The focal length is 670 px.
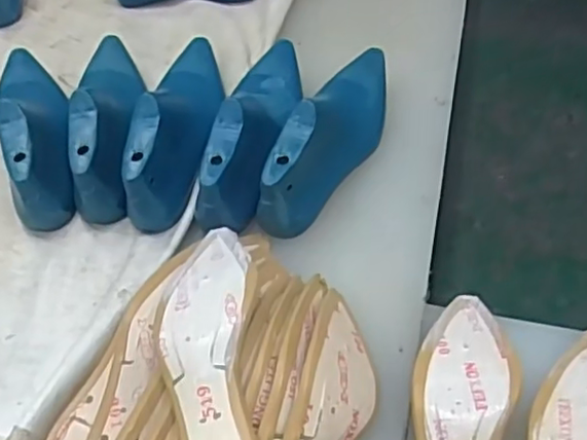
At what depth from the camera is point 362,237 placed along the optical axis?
618 millimetres

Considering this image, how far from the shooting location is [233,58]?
0.78 m

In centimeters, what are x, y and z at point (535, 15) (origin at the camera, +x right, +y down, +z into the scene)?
(33.2, -28.0, 90.9)

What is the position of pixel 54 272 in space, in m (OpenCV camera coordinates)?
(-0.215, 0.048, 0.603)

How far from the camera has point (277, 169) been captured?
1.904 feet

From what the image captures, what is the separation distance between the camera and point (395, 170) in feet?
2.17

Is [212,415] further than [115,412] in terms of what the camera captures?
No

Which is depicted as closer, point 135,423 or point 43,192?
point 135,423

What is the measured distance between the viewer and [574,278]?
0.64 metres

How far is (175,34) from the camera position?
84.5 cm

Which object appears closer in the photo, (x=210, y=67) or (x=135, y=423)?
(x=135, y=423)

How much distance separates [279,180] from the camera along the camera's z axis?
578 millimetres

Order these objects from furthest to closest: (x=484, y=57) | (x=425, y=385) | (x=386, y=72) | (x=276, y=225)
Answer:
(x=484, y=57) → (x=386, y=72) → (x=276, y=225) → (x=425, y=385)

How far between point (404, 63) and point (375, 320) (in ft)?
1.13

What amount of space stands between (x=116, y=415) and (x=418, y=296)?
26.3cm

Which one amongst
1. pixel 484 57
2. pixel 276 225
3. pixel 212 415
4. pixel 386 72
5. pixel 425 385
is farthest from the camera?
pixel 484 57

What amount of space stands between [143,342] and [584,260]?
42.5 cm

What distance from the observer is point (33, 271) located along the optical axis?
606 millimetres

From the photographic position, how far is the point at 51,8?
0.90m

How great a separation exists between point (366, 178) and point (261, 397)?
28.0 centimetres

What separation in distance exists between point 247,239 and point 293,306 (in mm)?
123

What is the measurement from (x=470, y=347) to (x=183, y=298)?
0.22 meters

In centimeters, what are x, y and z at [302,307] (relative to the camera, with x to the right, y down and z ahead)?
(0.7, 6.6, 50.4)
